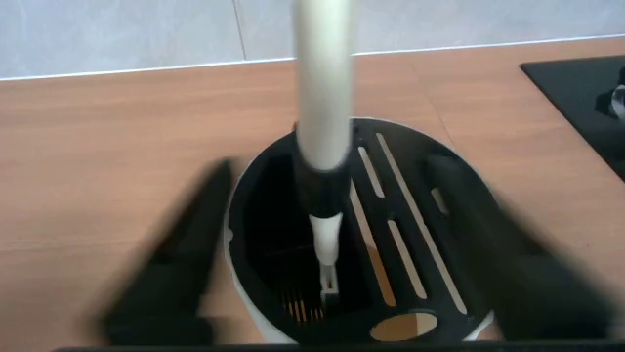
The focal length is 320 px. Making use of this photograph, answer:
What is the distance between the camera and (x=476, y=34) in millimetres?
631

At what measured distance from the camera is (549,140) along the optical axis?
493 millimetres

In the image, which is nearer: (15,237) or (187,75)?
(15,237)

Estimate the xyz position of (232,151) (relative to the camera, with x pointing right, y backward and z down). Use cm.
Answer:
(-11.4, -45.9, -4.0)

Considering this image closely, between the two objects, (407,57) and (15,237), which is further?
(407,57)

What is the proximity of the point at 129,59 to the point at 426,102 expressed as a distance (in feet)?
1.865

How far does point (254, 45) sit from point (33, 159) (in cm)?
40.1

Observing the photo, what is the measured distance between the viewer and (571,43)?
651 millimetres

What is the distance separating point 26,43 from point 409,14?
2.337 feet

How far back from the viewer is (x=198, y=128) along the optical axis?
1.605 feet

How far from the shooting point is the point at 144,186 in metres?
0.415

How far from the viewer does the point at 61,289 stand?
0.326 metres

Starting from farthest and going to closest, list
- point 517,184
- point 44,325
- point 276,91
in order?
point 276,91 > point 517,184 > point 44,325

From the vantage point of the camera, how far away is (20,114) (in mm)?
502

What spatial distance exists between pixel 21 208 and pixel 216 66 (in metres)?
0.381

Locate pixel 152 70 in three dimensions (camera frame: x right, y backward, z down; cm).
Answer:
(-30.0, -59.2, -20.3)

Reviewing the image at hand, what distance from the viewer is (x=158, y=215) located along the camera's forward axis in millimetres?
386
